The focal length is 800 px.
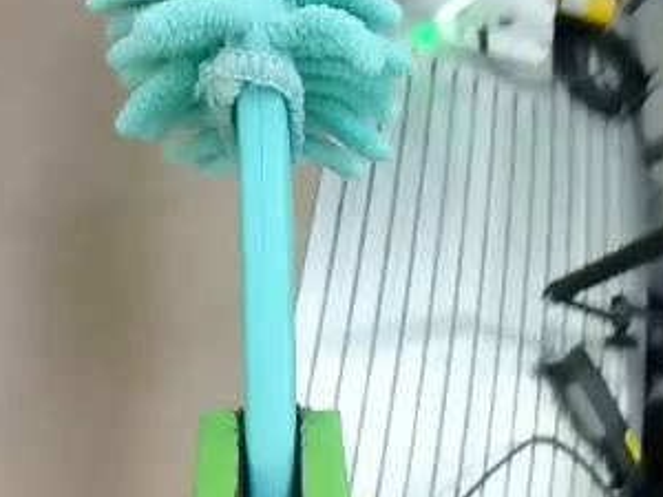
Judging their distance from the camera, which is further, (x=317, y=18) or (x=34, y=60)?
(x=34, y=60)

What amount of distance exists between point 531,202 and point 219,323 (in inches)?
19.19

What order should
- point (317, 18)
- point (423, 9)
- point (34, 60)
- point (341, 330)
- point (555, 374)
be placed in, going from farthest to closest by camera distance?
point (423, 9), point (555, 374), point (341, 330), point (34, 60), point (317, 18)

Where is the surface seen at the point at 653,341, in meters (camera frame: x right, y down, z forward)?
(0.374, 0.107, 0.878)

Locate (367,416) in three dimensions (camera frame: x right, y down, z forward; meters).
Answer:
(0.038, 0.165, 0.779)

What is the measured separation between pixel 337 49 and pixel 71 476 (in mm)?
466

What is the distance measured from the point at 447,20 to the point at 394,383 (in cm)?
43.9

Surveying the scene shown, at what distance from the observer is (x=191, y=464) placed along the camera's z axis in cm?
56.0

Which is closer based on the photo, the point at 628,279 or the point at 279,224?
the point at 279,224

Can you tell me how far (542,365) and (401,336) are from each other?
183 millimetres

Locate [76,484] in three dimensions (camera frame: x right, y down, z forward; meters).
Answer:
(-0.175, 0.166, 0.523)

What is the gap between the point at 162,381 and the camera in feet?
1.874

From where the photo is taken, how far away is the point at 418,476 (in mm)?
780

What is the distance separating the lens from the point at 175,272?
60.0 cm

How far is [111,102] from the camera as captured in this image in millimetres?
619

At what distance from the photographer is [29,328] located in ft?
1.776

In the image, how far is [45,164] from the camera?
58.2 centimetres

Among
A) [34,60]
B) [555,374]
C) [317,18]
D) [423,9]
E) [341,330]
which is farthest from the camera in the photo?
[423,9]

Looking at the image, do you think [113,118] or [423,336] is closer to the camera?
[113,118]

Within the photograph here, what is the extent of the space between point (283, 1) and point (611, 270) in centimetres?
62.7

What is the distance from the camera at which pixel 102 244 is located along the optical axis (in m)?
0.583

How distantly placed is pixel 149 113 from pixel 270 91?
28mm

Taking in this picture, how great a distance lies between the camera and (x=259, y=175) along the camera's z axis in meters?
0.139
